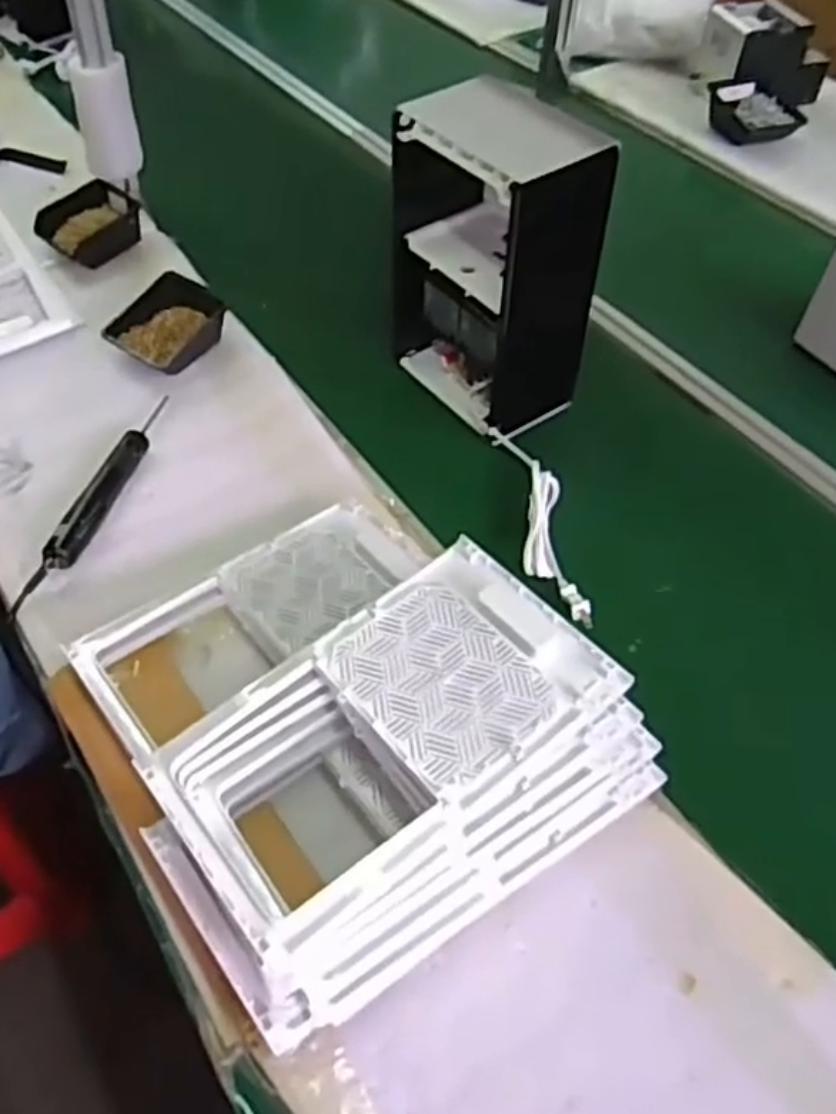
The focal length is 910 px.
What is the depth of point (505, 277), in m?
0.986
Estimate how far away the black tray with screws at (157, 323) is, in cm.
123.0
